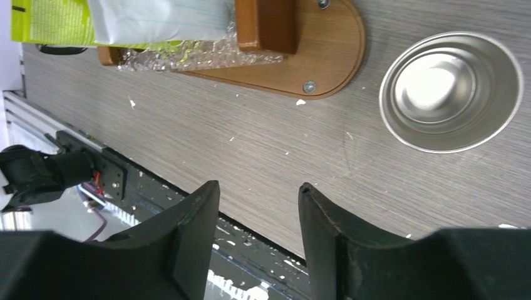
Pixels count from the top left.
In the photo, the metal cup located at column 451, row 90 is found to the right of the gripper.
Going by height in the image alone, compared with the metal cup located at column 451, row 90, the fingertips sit lower.
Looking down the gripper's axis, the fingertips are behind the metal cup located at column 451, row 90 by 0.11 meters.
